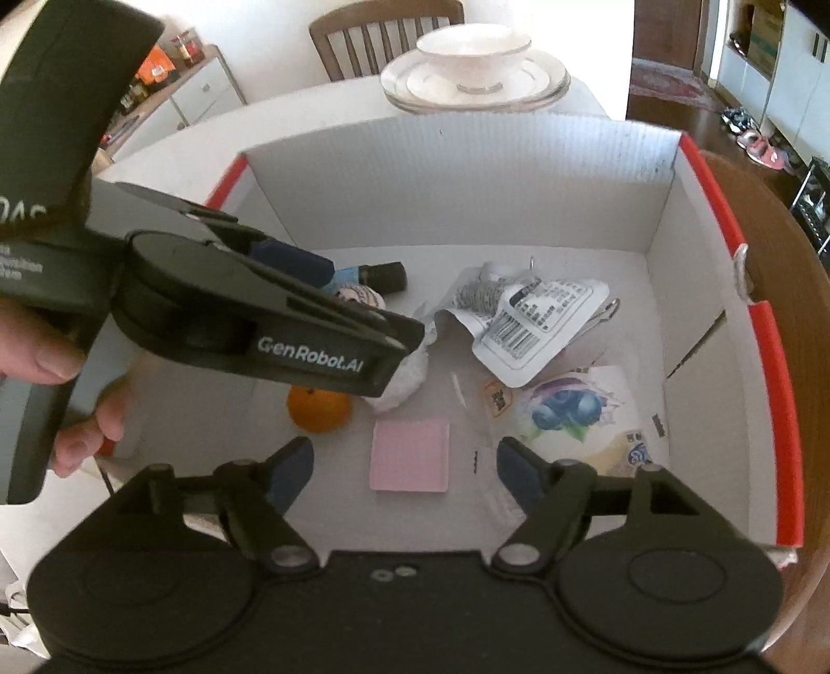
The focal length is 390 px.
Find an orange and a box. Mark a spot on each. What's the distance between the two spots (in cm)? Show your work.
Orange: pixel (318, 410), depth ~ 21.5 cm
Box: pixel (623, 204), depth ~ 20.8 cm
Offset across the image ~ 23.0 cm
Depth offset = 21.5 - 20.8 = 0.7 cm
Distance = sqrt(offset across the image**2 + depth offset**2) = sqrt(23.0**2 + 0.7**2) = 23.0 cm
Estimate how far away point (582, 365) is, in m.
0.22
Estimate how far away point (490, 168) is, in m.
0.21
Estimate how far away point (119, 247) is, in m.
0.07
